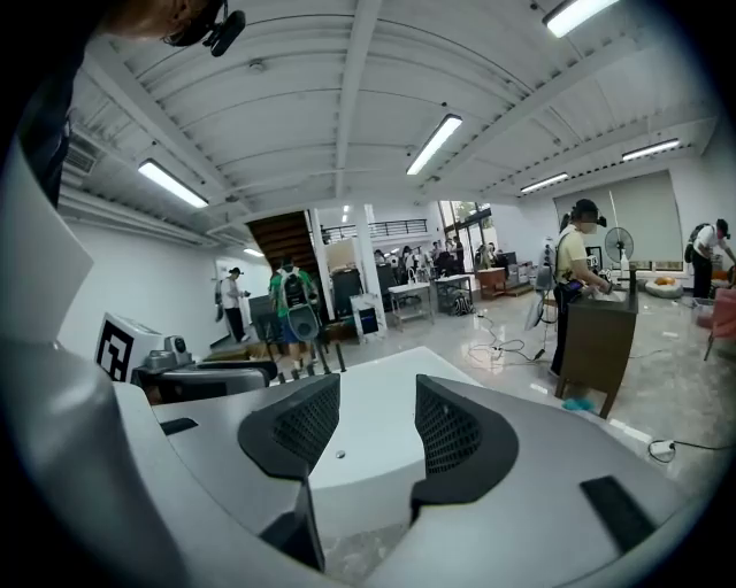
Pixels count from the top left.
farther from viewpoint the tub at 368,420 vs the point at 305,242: the point at 305,242
